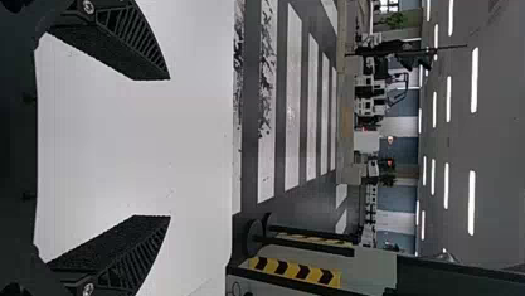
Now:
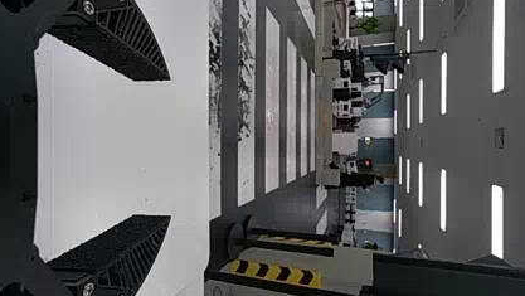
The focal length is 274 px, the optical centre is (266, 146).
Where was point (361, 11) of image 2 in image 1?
[386, 6]
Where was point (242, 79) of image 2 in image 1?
[263, 76]
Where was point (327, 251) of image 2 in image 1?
[348, 251]
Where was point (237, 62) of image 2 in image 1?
[258, 58]
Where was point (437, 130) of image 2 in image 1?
[467, 129]
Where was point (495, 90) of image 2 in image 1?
out of view
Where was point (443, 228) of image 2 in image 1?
[471, 233]
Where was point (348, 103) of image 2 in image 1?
[370, 101]
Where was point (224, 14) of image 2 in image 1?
[246, 10]
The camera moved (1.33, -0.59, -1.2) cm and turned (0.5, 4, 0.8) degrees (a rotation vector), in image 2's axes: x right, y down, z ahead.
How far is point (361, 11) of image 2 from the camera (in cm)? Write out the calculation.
Match in image 1: (386, 6)
Lens distortion: small
Corrected for the turn = (386, 6) rotated by (-0.5, -4, -0.8) degrees = (362, 11)
Disparity in x = 362 - 361 = 1 px, too small to triangulate
Estimated depth ~ 1089.8 cm
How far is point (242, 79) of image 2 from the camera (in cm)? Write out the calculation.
Match in image 1: (263, 76)
Lens distortion: small
Corrected for the turn = (263, 76) rotated by (-0.5, -4, -0.8) degrees = (243, 78)
Disparity in x = 243 - 242 = 1 px, too small to triangulate
Estimated depth ~ 264.6 cm
